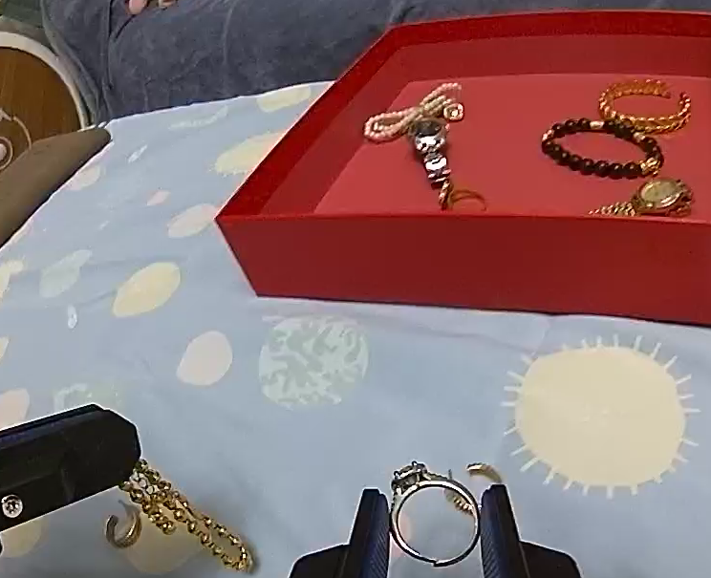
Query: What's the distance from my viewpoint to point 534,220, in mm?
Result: 197
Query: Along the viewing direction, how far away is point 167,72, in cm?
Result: 107.9
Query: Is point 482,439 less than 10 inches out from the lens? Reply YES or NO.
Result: YES.
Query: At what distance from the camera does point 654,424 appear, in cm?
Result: 17.8
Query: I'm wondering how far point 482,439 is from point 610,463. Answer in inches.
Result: 1.8
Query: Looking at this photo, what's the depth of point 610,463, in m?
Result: 0.174
